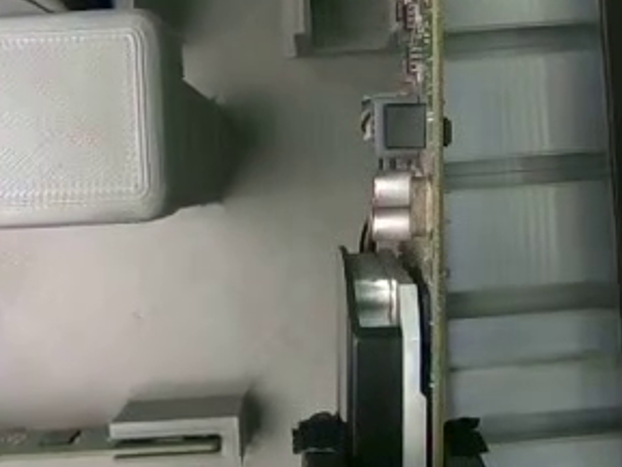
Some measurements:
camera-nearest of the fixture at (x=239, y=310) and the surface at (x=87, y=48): surface at (x=87, y=48)
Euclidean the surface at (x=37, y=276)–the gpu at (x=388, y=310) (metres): 0.15
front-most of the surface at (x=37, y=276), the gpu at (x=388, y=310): gpu at (x=388, y=310)
